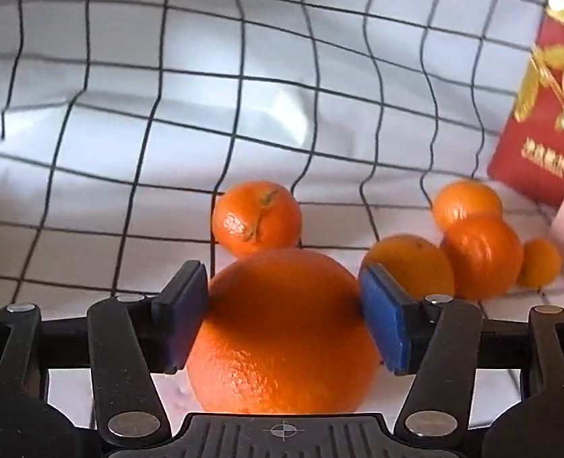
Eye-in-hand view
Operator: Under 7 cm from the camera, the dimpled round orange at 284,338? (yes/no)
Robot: No.
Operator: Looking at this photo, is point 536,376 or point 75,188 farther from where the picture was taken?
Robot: Point 75,188.
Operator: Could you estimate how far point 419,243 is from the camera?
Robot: Approximately 23 cm.
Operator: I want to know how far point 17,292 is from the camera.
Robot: Approximately 21 cm.
